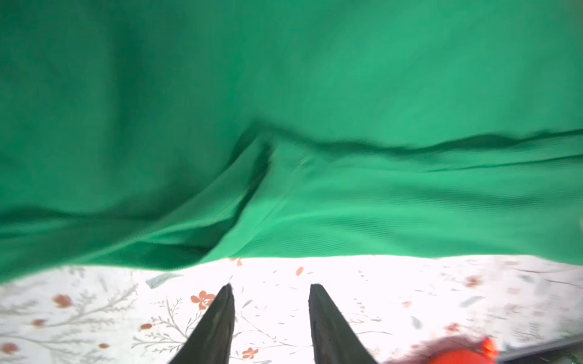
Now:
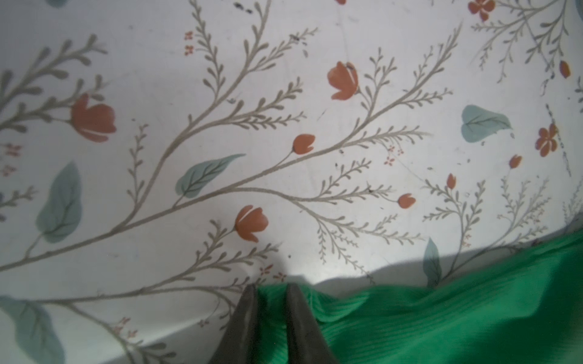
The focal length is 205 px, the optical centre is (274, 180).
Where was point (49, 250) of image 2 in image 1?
out of view
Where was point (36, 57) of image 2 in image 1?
out of view
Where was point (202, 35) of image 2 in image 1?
out of view
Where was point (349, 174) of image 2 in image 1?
out of view
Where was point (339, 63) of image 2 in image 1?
out of view
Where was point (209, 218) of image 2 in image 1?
out of view
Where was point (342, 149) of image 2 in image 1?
out of view
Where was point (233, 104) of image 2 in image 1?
out of view
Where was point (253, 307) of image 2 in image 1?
on the gripper
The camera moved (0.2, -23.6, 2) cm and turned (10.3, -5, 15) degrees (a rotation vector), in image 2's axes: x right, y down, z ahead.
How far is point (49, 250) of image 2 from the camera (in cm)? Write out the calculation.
In image 1: out of view, so can't triangulate
Estimated depth ≈ 8.3 cm
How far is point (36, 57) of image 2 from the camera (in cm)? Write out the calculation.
In image 1: out of view, so can't triangulate
Estimated depth ≈ 7.5 cm
